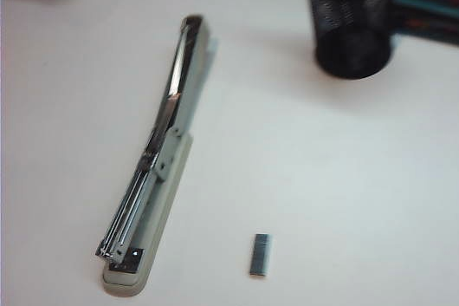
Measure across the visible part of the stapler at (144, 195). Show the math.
Real size ~ 28.8 cm
Edge pixels: (112, 293), (203, 20)
Apparent size = sqrt((203 - 112)**2 + (293 - 20)**2) = 288 px
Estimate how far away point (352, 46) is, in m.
0.379
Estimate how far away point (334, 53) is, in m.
0.400
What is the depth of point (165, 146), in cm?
36.8
